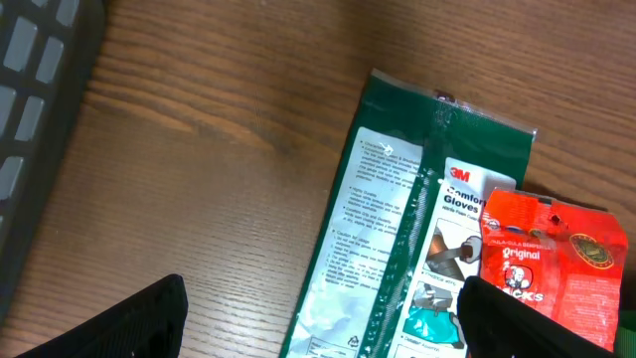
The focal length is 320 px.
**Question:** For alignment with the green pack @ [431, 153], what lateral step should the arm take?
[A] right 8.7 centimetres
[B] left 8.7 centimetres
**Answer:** A

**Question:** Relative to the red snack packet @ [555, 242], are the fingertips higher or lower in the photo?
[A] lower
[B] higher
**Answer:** A

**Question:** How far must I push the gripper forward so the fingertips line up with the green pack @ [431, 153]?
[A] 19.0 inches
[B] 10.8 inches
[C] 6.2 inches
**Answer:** C

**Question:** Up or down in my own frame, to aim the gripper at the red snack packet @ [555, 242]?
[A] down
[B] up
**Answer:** A

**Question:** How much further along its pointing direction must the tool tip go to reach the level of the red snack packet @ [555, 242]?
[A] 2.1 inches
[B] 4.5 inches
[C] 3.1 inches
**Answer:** B

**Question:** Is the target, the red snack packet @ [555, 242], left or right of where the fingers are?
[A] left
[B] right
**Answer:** B

